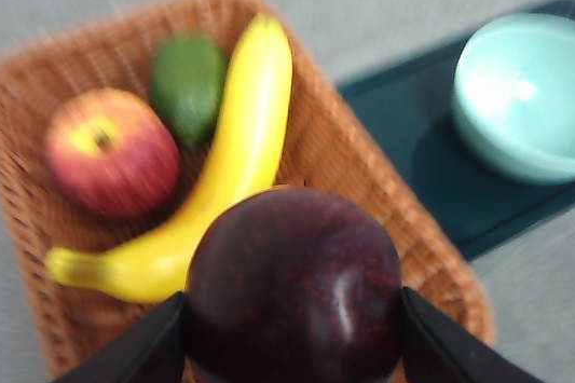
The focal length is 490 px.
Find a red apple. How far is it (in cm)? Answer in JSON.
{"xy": [111, 151], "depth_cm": 26.1}
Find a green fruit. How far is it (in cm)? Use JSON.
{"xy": [188, 87], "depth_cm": 30.1}
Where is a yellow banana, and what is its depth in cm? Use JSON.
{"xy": [218, 169], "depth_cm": 28.3}
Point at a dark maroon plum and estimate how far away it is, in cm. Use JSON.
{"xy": [293, 304], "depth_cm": 10.2}
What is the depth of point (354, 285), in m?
0.106
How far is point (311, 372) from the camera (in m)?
0.100
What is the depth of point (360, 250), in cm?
11.1
